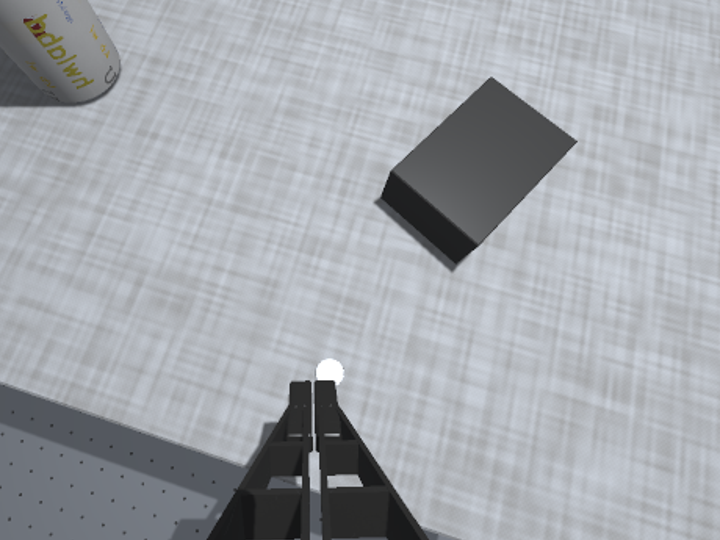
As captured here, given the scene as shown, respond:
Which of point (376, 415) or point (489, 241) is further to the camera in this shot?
point (489, 241)

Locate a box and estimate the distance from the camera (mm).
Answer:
(475, 169), 255 mm

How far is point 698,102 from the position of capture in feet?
1.12

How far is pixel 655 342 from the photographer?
281 mm

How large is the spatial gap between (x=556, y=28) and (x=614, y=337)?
0.830 feet

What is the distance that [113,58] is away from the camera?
27.4 centimetres

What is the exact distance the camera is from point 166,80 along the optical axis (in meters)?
0.29

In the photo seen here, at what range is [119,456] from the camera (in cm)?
95.7

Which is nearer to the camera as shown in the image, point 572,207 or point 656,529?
point 656,529

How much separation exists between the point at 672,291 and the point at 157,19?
43.9cm

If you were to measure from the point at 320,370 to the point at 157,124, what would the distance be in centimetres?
22.0

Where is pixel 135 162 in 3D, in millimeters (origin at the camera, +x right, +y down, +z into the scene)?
(-168, -80, 269)

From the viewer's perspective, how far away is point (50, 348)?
22.8 centimetres

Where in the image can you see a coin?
[331, 371]

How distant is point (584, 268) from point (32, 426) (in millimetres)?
1306

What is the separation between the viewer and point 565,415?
0.854ft

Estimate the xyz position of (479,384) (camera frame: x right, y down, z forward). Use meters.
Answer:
(0.074, 0.073, 0.259)

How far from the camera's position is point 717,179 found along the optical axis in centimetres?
32.3

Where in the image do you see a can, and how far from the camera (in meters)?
(49, 39), 0.224 meters

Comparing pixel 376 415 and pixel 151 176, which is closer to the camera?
pixel 376 415
